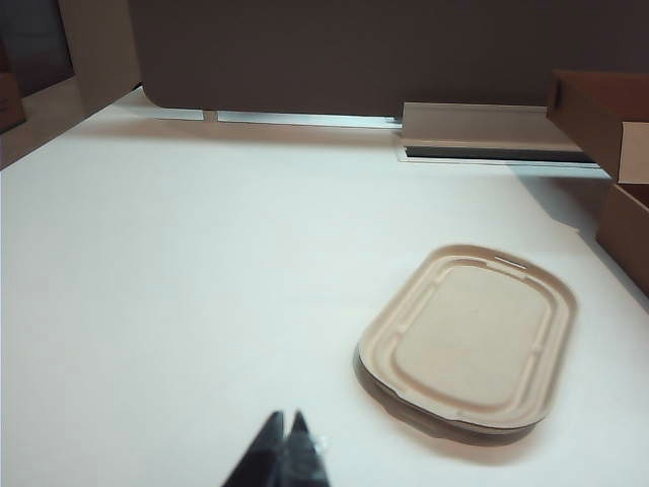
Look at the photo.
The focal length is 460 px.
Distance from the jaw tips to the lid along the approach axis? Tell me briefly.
Still 7.4 in.
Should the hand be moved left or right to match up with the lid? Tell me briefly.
The answer is right.
